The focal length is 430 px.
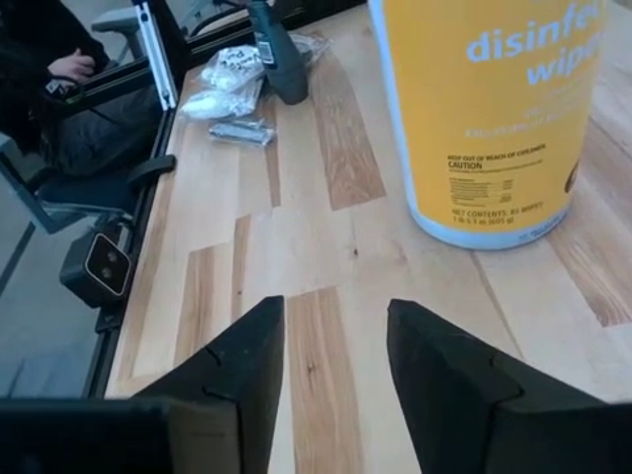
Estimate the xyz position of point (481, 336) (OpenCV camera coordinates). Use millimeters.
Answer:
(95, 57, 250)

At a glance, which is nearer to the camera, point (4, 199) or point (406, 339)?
point (406, 339)

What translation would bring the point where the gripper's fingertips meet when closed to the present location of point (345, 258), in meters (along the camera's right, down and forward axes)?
(0.016, -0.003, 0.209)

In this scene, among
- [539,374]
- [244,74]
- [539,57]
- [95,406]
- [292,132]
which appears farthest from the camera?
[244,74]

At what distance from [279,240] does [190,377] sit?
0.947ft

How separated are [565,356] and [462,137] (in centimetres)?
12.7

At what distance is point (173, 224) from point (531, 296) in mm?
310

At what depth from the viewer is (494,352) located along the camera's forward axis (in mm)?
76

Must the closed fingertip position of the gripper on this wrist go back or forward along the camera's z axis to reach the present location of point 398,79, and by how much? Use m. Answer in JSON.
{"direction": "forward", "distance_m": 0.113}

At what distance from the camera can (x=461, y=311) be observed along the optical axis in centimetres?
26.4

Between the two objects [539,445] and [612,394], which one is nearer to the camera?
[539,445]

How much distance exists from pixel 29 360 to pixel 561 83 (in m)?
0.838

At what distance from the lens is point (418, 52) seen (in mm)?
201

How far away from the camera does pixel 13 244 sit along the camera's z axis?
216.8 centimetres

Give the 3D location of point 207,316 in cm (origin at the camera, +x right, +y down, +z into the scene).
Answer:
(-8.3, 6.0, 32.1)

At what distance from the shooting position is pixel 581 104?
0.219 metres

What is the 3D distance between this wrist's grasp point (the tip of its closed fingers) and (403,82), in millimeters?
154

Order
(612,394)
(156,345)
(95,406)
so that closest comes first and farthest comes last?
(95,406) → (612,394) → (156,345)

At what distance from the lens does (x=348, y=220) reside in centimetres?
34.3

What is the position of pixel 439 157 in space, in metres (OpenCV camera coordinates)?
(0.068, -0.044, 0.241)

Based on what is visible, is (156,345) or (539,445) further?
(156,345)

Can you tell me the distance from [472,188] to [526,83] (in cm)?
6.7

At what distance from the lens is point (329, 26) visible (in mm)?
604

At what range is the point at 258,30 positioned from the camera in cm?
43.5

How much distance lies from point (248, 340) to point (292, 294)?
23.4 cm

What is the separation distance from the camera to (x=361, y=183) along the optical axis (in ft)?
1.206

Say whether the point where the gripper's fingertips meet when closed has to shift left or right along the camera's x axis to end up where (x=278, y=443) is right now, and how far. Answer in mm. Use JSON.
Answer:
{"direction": "left", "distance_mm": 27}
